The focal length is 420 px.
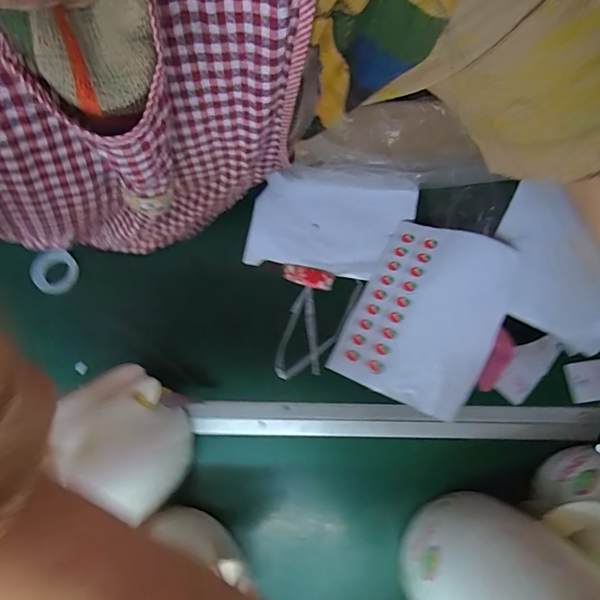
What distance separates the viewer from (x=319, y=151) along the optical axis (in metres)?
0.560

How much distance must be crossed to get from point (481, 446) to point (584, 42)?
1.471ft

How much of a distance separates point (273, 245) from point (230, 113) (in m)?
0.319

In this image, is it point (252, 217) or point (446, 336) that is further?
point (252, 217)

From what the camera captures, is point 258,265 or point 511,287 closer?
point 511,287

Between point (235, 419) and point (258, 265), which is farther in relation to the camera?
point (258, 265)

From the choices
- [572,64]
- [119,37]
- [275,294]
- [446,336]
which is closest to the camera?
[119,37]

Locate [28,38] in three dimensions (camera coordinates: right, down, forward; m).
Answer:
(-0.114, -0.110, 0.175)

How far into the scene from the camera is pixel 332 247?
1.954ft

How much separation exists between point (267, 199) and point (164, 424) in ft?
1.094

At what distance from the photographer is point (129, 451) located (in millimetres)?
437

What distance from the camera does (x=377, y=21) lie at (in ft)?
0.768

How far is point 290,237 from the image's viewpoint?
0.601 meters

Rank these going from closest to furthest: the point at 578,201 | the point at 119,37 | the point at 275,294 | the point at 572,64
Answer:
the point at 119,37 < the point at 572,64 < the point at 578,201 < the point at 275,294

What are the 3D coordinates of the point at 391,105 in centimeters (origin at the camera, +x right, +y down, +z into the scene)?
(11.6, -24.4, 52.4)

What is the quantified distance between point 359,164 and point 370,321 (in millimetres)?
214

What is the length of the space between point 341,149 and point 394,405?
1.099 feet

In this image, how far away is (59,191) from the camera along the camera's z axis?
0.271 m

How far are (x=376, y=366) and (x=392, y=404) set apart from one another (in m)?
0.050

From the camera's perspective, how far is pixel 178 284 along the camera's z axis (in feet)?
2.045

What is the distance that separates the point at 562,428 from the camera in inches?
20.31

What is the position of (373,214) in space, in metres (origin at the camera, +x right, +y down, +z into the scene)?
(0.105, -0.122, 0.598)

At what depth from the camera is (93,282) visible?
59.9 cm
